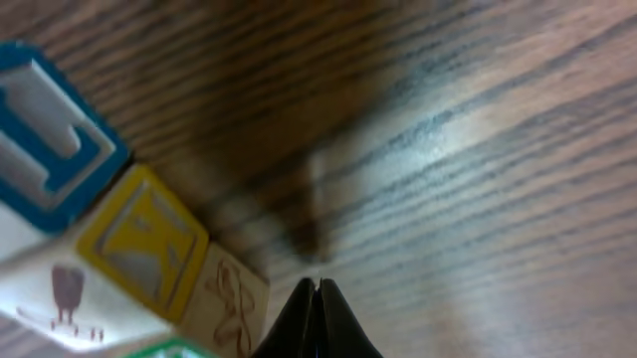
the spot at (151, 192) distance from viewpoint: 7.9 cm.
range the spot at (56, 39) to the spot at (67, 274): 4.7 cm.
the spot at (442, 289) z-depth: 11.0 cm.
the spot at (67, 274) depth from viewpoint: 6.1 cm.
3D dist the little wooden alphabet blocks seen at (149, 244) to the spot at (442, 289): 9.2 cm.
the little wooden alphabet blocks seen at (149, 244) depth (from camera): 7.4 cm.
